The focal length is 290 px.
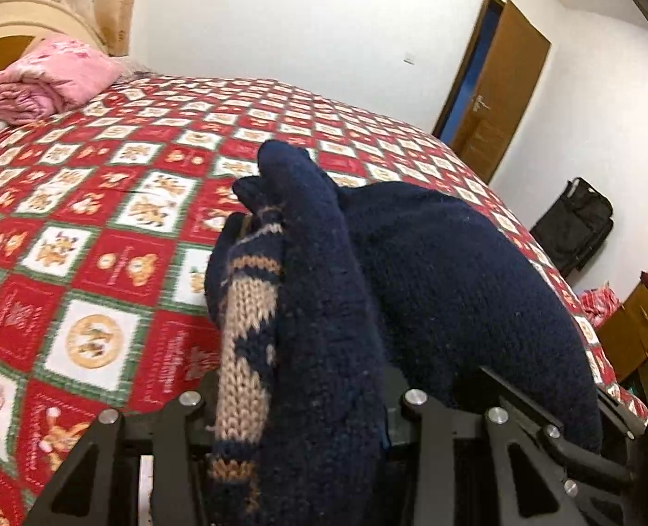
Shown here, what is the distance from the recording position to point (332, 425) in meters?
0.065

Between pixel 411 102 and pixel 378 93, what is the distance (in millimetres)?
303

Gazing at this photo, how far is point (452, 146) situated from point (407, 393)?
2.483m

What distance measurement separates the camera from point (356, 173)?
52.7 cm

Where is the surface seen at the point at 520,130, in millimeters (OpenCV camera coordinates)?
(1991, -1334, 2115)

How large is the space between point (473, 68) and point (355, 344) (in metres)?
2.693

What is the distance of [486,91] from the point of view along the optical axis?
1.715 metres

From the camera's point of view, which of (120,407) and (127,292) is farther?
(127,292)

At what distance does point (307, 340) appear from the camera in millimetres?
78

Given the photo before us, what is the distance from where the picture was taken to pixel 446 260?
14.5 cm

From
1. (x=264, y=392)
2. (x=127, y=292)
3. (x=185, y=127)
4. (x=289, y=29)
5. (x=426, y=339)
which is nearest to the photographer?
(x=264, y=392)

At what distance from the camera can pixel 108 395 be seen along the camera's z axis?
0.467 ft

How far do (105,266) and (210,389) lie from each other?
9.07 inches

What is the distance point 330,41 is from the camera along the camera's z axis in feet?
5.182

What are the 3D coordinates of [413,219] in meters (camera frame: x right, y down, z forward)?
(0.056, -0.028, 0.171)

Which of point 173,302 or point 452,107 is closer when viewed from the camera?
point 173,302

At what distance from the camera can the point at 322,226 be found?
0.106 m

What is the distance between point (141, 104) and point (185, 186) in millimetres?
529

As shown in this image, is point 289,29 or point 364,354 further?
point 289,29

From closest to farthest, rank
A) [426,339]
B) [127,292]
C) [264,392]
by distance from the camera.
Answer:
[264,392], [426,339], [127,292]

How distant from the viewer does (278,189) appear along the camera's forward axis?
4.69 inches

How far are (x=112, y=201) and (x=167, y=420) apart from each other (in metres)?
0.345

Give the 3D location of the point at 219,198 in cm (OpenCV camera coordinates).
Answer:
(-14.2, -8.9, 36.2)
